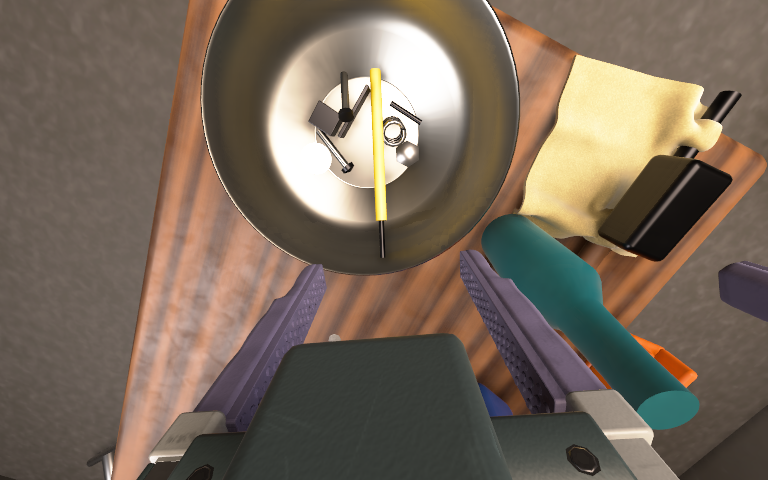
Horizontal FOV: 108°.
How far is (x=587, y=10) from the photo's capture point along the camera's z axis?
89.6 cm

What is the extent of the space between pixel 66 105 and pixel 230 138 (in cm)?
132.5

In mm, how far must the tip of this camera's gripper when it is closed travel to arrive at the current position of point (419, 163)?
200

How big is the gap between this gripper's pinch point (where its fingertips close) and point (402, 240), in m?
0.157

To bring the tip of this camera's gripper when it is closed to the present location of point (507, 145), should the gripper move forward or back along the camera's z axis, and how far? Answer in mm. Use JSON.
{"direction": "forward", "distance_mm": 86}

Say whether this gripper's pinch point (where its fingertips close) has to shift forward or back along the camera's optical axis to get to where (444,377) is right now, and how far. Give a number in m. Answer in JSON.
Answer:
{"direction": "back", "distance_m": 0.129}

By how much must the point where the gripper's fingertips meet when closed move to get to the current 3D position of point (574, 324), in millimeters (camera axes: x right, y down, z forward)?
(134, 43, 35)

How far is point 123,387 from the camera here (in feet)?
4.857

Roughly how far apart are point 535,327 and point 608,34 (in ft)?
4.205

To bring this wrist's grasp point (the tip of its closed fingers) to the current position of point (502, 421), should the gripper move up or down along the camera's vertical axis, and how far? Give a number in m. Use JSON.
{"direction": "down", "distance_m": 0.017}

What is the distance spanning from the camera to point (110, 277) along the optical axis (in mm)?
1261

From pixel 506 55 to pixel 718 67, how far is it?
1321 millimetres

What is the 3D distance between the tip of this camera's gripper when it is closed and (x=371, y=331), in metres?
0.286

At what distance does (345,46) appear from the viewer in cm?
28.7

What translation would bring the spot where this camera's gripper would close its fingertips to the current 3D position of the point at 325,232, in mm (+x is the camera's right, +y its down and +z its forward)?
(-74, -27, 163)

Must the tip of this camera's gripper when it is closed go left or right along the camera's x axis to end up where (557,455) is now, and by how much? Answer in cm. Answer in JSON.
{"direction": "right", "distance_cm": 2.5}

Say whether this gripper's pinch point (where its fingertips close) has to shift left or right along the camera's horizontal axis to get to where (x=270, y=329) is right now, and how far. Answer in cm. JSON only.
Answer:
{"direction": "left", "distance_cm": 4.8}

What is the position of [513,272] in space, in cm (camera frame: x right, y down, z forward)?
(12.4, 3.1, 26.8)

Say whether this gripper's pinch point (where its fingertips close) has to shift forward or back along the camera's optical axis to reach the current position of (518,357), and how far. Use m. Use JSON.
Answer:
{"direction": "back", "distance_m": 0.079}

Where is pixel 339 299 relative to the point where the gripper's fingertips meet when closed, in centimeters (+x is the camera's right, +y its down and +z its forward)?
(-7.0, 6.9, 24.1)
